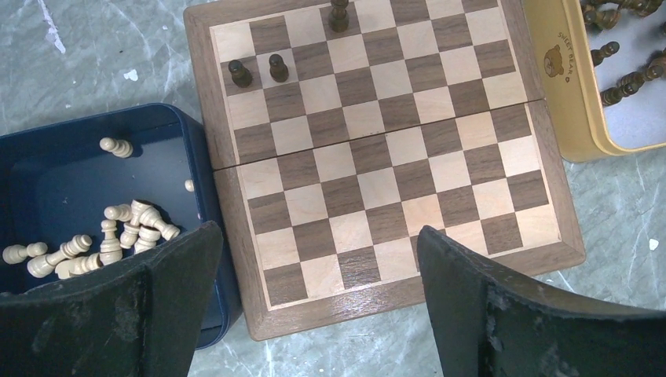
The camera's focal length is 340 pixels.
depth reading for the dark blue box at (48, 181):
0.299 m
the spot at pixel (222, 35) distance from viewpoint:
0.286 m
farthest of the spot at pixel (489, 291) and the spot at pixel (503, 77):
the spot at pixel (503, 77)
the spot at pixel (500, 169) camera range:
0.284 m
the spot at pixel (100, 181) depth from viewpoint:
0.300 m
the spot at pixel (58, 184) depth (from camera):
0.299 m
